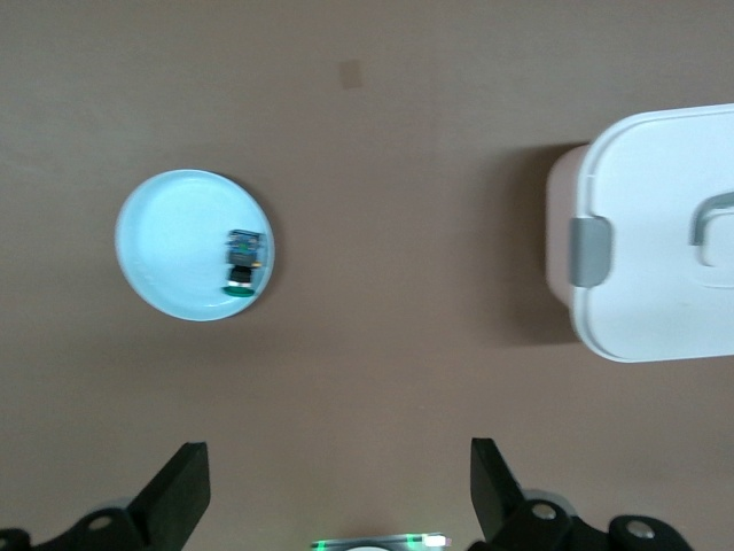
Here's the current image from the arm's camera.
How far laterally do the gripper fingers have to travel to be aligned with the box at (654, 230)? Answer: 269 mm right to line up with the box.
In the gripper frame, how far must I translate up or down so I'm aligned with the box? Answer: Go 87 mm up.
How far back from the lens is the box? Answer: The box sits about 402 mm away.
